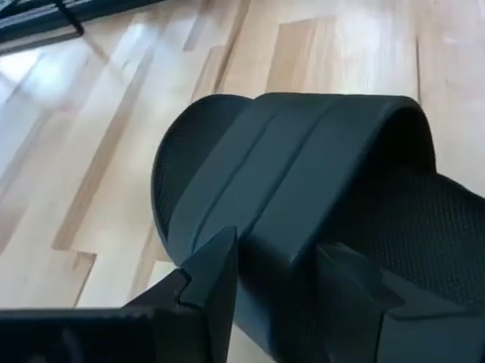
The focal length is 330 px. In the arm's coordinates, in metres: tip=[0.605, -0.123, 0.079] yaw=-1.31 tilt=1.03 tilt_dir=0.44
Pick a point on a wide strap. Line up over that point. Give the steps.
Wide strap: pixel (269, 253)
Spot straight below the gripper: (271, 241)
Error right in the image ≈ 0.000 m
Error up in the image ≈ -0.007 m
Image right, in the arm's axes = (cos(yaw), sin(yaw)) = (cos(-1.31), sin(-1.31)) = (0.258, -0.966)
Image up, in the arm's axes = (-sin(yaw), cos(yaw)) = (0.966, 0.258)
Move = error right * image right + error up * image up = 0.000 * (0.258, -0.966) + (-0.007) * (0.966, 0.258) = (-0.007, -0.002) m
New position = tip + move = (0.605, -0.123) + (-0.007, -0.002) = (0.598, -0.125) m
Length of the move = sqrt((-0.007)^2 + (-0.002)^2) = 0.007 m
Lined up before the move (within 0.02 m)? 0.007 < 0.02, so yes
